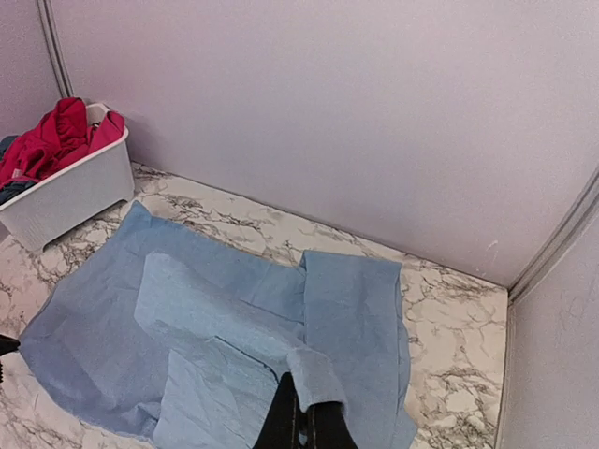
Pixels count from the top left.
closest to cam between point 439,363 and point 114,106? -> point 439,363
Give the 3D distance separating point 364,100 and point 299,374. [cm] -> 45.4
is the camera less than 4 cm away from point 299,374 -> No.
How far back from the lens is point 528,411? [cm] -> 34.3
I'm trying to figure out how much farther back point 73,225 is than point 510,79. Any idea? [cm] -> 25.7
